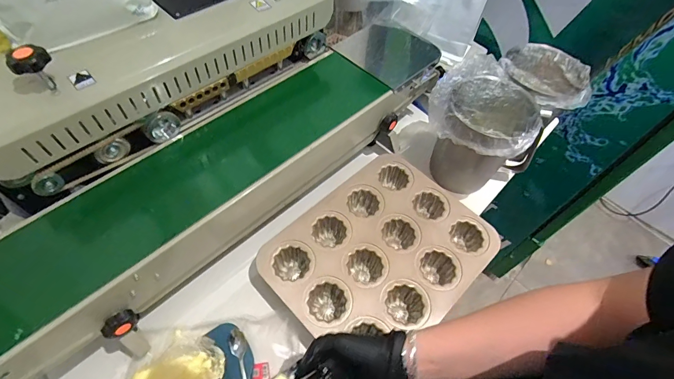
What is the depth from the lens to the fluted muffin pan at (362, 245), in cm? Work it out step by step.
Edges: (306, 330), (457, 198)
Actual size across the line of sight ≈ 32.1 cm
Apparent size = √((457 - 306)² + (330 - 198)²) = 201 px
Focal length ≈ 350 px
Distance = focal length · actual size / apparent size = 350 · 32.1 / 201 = 55.9 cm
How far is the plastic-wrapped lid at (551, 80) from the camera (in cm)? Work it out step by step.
Edges: (506, 52), (589, 98)
Actual size across the line of sight ≈ 16.7 cm
Apparent size = √((589 - 506)² + (98 - 52)²) = 95 px
Distance = focal length · actual size / apparent size = 350 · 16.7 / 95 = 61.5 cm
